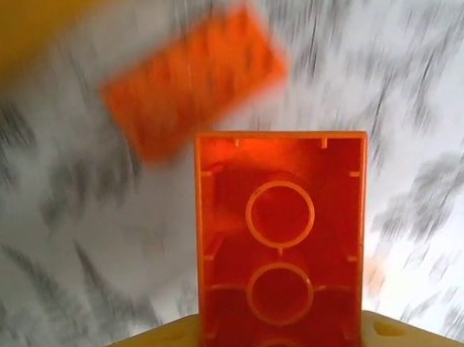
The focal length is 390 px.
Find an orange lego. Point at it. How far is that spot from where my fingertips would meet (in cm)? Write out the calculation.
Where the fingertips would meet: pixel (278, 331), depth ≈ 9.4 cm
Orange lego: pixel (280, 196), depth ≈ 8.6 cm
Forward = object depth − fingertip depth = 8.6 − 9.4 = -0.8 cm
Right of the fingertips ≈ 0.0 cm
Down from the fingertips ≈ -3.2 cm
Total distance = √(forward² + right² + down²) = √((-0.8)² + 0.0² + (-3.2)²) = 3.3 cm
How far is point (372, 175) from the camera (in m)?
0.163
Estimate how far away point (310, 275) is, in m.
0.083
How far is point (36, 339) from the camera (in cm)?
15.6
